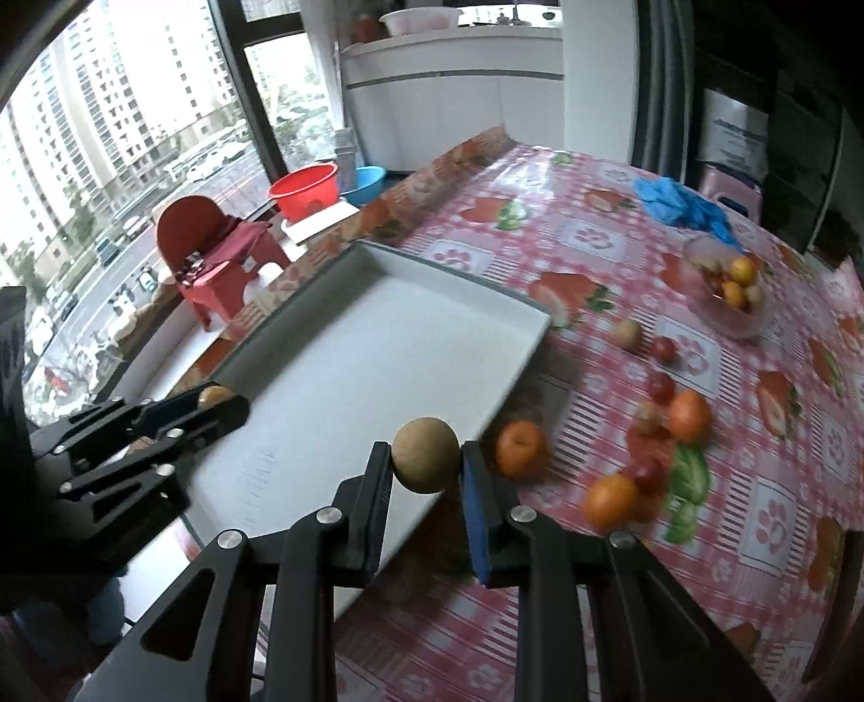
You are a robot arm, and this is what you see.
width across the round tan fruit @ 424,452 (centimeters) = 2.3
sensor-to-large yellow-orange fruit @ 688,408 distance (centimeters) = 17.4
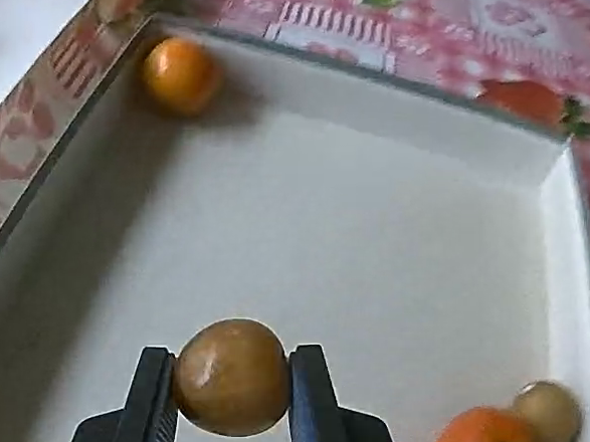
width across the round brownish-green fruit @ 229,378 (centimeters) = 2.2
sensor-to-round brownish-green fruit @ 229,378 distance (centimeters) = 10.9
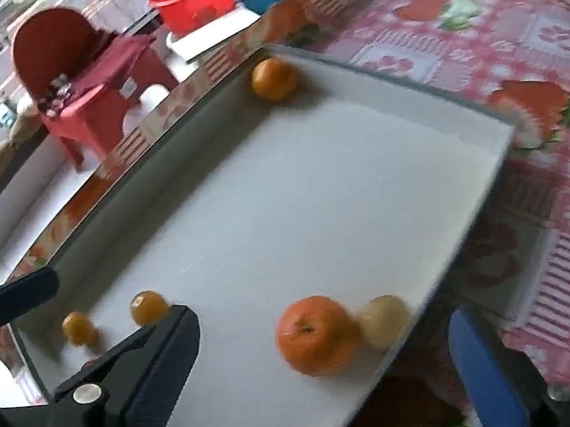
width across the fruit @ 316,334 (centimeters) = 3.7
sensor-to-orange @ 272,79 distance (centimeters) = 29.5
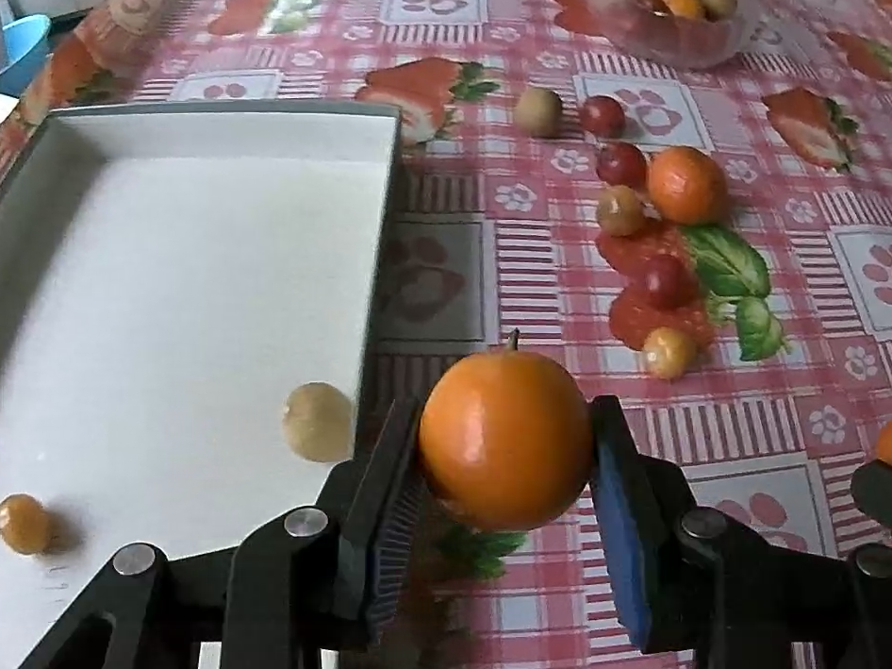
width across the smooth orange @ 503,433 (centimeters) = 3.1
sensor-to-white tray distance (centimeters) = 23.3
